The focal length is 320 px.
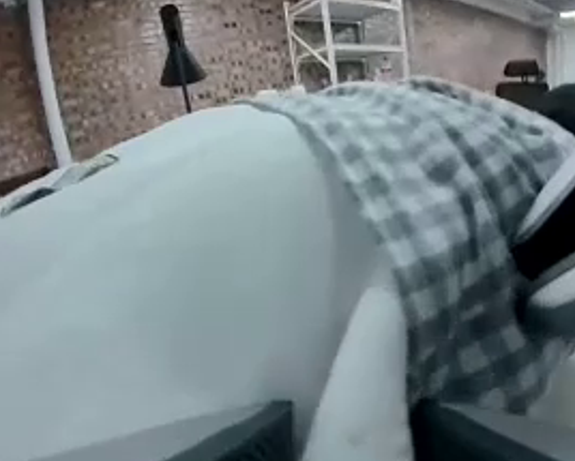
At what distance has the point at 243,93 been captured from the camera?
293.1 centimetres

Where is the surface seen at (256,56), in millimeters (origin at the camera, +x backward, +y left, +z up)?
(-2903, 327, 1630)

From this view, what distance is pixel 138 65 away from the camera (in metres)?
2.490

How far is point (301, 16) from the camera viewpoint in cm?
282.7

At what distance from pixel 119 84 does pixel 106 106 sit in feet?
0.656

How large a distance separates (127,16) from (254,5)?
1126 mm

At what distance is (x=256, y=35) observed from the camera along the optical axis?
284.4cm

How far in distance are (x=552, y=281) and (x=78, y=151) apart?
118.83 inches

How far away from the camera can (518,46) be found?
4.640m

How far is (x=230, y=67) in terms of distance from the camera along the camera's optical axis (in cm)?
282.8

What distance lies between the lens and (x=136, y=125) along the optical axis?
260.0 cm

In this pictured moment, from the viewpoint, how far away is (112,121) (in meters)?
2.509

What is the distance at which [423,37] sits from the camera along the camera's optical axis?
368.0cm

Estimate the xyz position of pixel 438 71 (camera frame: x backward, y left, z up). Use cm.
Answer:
(-391.6, -200.4, 222.7)

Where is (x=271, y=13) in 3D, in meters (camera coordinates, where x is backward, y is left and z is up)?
(-2.845, 0.212, 2.075)
